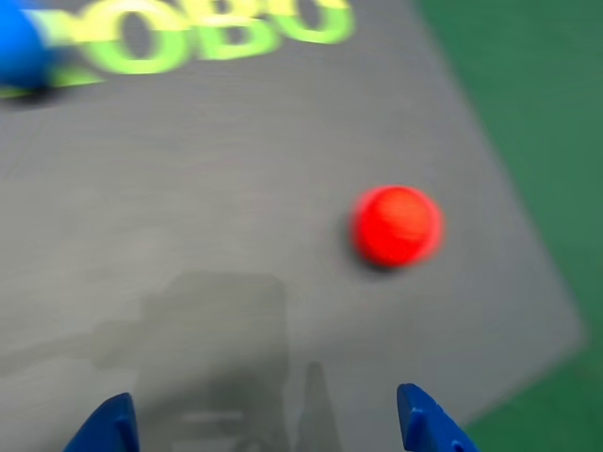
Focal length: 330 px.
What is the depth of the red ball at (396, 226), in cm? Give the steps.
Real size ~ 3.1 cm
Edge pixels: (396, 185), (396, 266)
Size in pixels = 266 - 185 = 81 px
Distance from the camera = focal length * real size / size in pixels = 330 * 3.1 / 81 = 12.6 cm
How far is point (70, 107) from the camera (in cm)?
13.0
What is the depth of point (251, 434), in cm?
11.9
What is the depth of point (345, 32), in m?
0.16
